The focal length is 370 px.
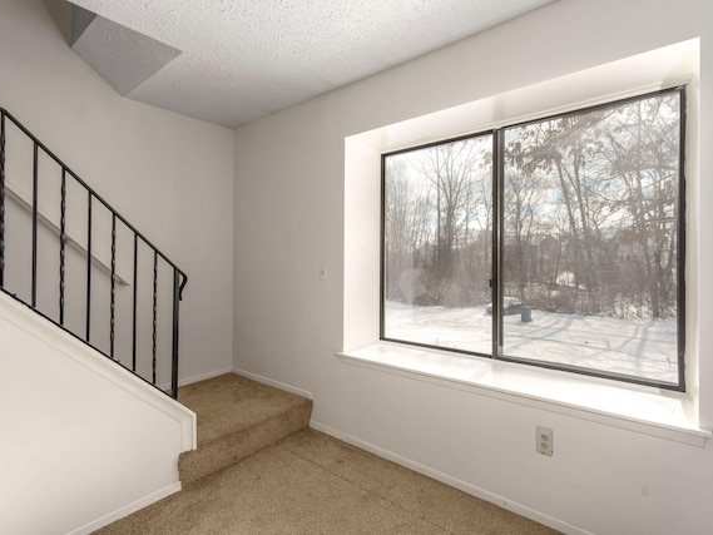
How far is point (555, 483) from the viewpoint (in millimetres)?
1808

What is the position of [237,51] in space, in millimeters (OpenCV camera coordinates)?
(-715, -1297, 2243)

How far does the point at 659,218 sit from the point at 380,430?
6.63 feet

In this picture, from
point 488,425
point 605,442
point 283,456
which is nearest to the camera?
point 605,442

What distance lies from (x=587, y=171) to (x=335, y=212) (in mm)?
1616

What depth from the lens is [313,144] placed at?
9.48 ft

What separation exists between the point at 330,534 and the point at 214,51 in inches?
107

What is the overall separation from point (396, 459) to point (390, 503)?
40cm

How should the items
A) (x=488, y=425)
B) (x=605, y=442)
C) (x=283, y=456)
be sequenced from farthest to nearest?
1. (x=283, y=456)
2. (x=488, y=425)
3. (x=605, y=442)

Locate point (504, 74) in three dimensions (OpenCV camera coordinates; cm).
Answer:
(79, -103, 196)

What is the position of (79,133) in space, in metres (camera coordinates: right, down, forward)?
(-1.97, -0.95, 2.67)

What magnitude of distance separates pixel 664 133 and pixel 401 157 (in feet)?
5.29

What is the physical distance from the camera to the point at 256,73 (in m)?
2.49

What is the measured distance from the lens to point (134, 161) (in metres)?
2.96

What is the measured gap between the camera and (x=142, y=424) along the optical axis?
1999mm

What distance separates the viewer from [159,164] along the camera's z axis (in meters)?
3.10

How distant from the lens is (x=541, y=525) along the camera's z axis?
1821 mm

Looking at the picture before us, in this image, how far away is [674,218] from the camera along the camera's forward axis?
1846 mm

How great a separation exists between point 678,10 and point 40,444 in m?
3.31

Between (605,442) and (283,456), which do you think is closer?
(605,442)

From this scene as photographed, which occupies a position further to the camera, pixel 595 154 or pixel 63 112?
pixel 63 112

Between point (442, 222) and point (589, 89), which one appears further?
point (442, 222)

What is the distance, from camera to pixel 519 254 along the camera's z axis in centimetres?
232
